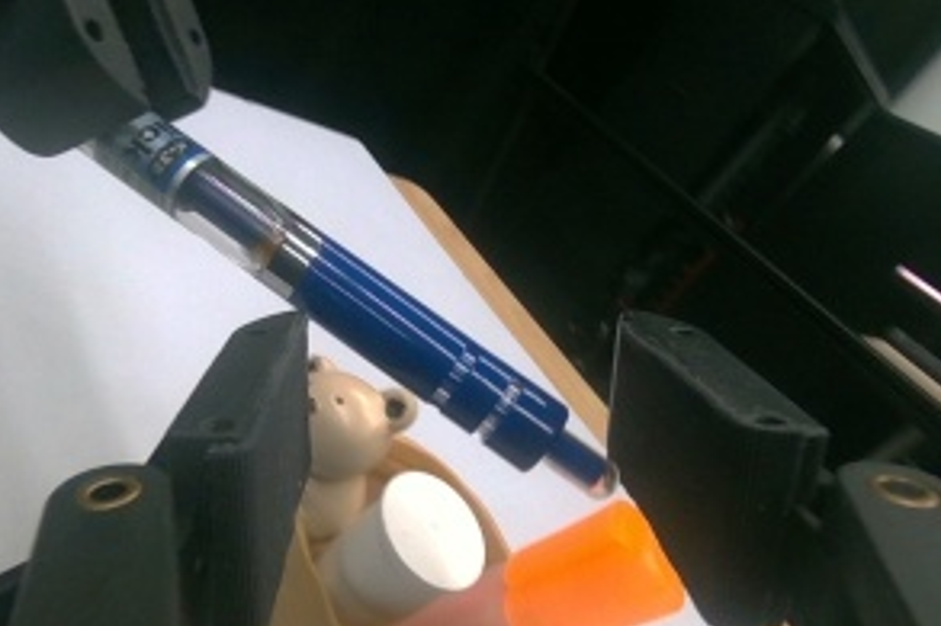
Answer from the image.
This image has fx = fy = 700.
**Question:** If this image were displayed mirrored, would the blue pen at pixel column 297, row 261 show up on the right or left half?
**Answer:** right

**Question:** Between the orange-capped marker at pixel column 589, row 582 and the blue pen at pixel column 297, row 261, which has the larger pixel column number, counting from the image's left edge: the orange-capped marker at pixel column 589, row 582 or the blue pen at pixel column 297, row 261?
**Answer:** the orange-capped marker

